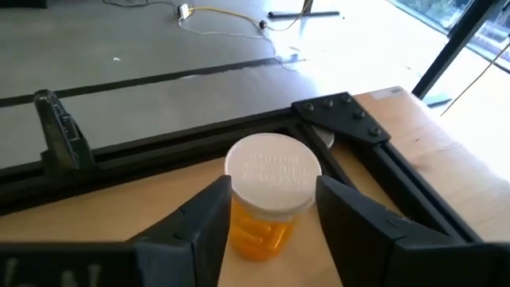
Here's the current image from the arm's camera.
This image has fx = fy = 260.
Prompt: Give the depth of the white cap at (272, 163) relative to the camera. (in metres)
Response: 0.11m

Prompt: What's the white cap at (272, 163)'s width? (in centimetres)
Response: 4cm

